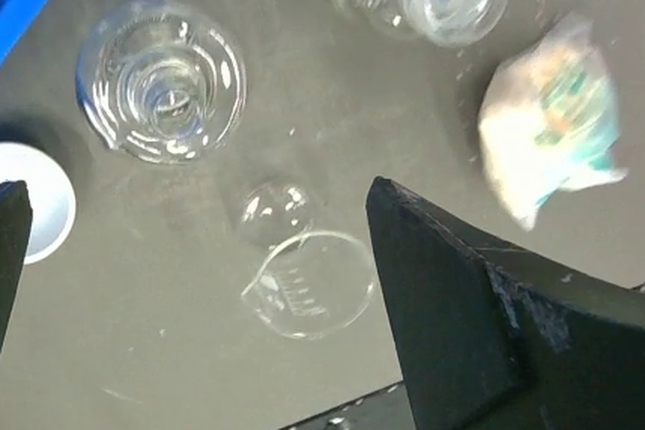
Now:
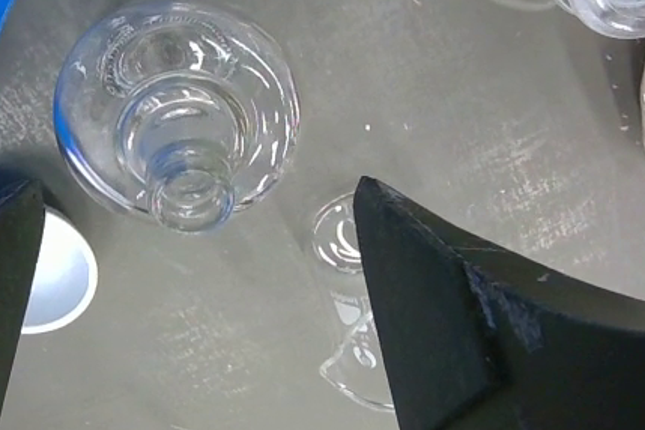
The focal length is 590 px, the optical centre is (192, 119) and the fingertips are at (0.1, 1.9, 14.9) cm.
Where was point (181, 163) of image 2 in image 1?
[169, 97]
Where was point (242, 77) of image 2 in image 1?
[212, 56]
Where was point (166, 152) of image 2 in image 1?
[157, 96]
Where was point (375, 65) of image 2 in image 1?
[300, 84]
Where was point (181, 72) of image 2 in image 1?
[171, 46]
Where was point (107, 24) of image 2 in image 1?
[121, 11]
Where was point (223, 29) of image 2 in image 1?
[201, 23]
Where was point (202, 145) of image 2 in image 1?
[182, 92]
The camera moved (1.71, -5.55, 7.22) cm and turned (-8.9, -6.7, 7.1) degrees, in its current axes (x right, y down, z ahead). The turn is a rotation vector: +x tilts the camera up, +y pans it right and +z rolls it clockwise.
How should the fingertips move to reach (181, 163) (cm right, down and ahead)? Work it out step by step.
Same point in image 1: (169, 97)
Lens distortion: small
With the camera's turn undone = (169, 97) rotated by (8.9, 6.7, -7.1) degrees = (230, 3)
Disparity in y = 3 − 163 = -160 px
Pixels from centre = 3 − 119 = -116 px
Depth = (focal length × move down − pixels from centre × move ahead) ÷ disparity = (590 × (-5.55) − (-116) × 7.22) ÷ (-160) = (-3274.5 − (-837.52)) ÷ (-160) = -2436.98 ÷ (-160) = 15.2 cm
Right of the camera = (x − centre x) × depth ÷ focal length = (181 − 192) × 15.2 ÷ 590 = -0.3 cm
Down from the camera = (y − centre y) × depth ÷ focal length = (163 − 119) × 15.2 ÷ 590 = 1.1 cm
Offset = (right, down, depth) − fingertips = (-0.3, 1.1, 15.2) − (0.1, 1.9, 14.9) = (-0.4, -0.8, 0.3) cm
If I closed now, would that point be between the fingertips? maybe
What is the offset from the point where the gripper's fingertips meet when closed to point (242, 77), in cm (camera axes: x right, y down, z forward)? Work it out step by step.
Same point in image 1: (212, 56)
Lens distortion: small
With the camera's turn undone = (212, 56) rotated by (8.9, 6.7, -7.1) degrees = (269, -47)
Disparity in y = -47 − 77 = -124 px
Pixels from centre = -47 − 119 = -166 px
Depth = (focal length × move down − pixels from centre × move ahead) ÷ disparity = (590 × (-5.55) − (-166) × 7.22) ÷ (-124) = (-3274.5 − (-1198.52)) ÷ (-124) = -2075.98 ÷ (-124) = 16.7 cm
Right of the camera = (x − centre x) × depth ÷ focal length = (242 − 192) × 16.7 ÷ 590 = 1.4 cm
Down from the camera = (y − centre y) × depth ÷ focal length = (77 − 119) × 16.7 ÷ 590 = -1.2 cm
Offset = (right, down, depth) − fingertips = (1.4, -1.2, 16.7) − (0.1, 1.9, 14.9) = (1.3, -3.1, 1.8) cm
If I closed now, would that point be between the fingertips? no
